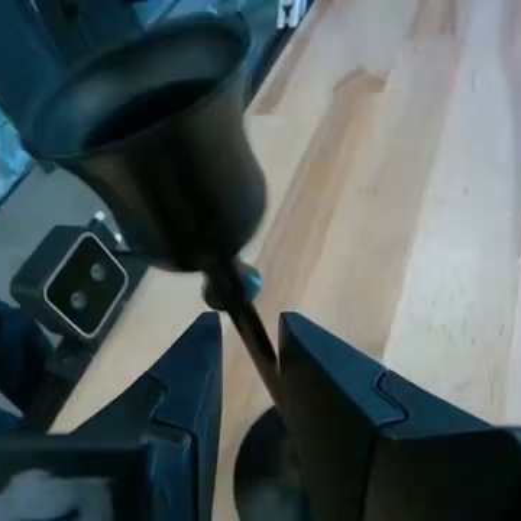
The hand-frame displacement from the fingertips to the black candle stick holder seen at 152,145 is 1.7 cm left, 5.0 cm up and 4.5 cm back.
